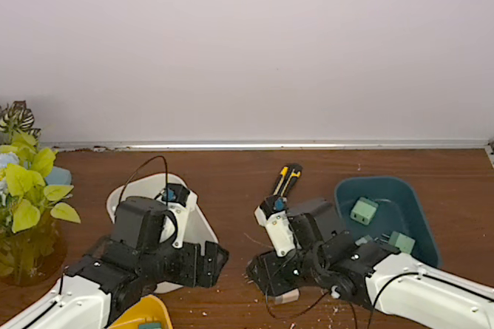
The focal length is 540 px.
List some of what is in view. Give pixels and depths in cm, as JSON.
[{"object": "green plug in box", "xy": [364, 209], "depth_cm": 108.7}]
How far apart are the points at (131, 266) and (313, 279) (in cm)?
23.5
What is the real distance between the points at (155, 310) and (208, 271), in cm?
18.3
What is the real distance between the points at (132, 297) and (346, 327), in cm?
45.6
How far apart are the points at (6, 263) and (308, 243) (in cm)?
60.1
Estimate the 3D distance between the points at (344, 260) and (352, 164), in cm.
55.5
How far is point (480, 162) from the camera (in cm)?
122.0
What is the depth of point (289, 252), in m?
0.81
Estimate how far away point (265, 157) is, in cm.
121.3
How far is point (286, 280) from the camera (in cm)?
80.6
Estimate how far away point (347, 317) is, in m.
0.96
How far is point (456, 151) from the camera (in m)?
1.24
